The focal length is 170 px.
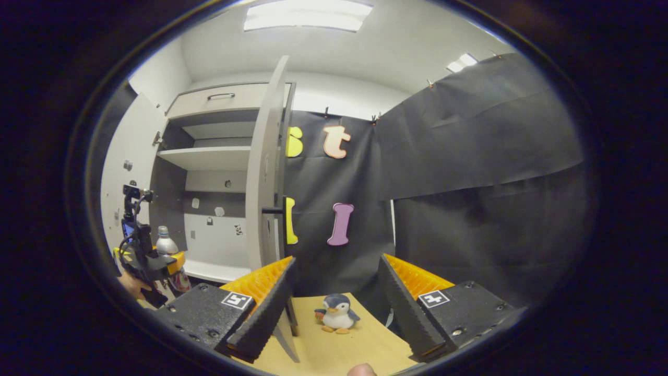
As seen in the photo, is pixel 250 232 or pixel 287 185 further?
pixel 287 185

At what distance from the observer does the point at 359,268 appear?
0.96 m

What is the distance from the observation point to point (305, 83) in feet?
5.19

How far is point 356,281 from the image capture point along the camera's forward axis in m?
0.94

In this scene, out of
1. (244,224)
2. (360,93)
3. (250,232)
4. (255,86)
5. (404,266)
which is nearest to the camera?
(404,266)

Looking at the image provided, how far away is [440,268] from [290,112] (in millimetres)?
955

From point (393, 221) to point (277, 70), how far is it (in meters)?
1.08

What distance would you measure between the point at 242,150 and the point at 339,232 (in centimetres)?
75.1

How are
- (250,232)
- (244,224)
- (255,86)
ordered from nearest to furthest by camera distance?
(250,232) → (255,86) → (244,224)

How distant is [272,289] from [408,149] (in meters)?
0.91

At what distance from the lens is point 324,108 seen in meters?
1.07

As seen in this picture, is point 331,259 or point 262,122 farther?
point 331,259

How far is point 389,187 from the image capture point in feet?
3.13

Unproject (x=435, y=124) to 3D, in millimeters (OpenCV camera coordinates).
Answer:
(484, -364, 624)

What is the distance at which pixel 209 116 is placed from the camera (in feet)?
1.27

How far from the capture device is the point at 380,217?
3.393 feet

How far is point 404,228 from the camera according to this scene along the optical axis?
85.3cm

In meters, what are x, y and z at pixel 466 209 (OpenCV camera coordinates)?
(0.558, 0.084, 0.531)

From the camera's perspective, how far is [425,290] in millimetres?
76

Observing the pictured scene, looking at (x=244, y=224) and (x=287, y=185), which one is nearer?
(x=244, y=224)

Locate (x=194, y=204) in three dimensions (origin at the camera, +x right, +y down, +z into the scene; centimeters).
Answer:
(-57.4, 6.1, 50.8)

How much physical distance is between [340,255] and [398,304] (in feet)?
3.09

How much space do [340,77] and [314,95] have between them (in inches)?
25.26
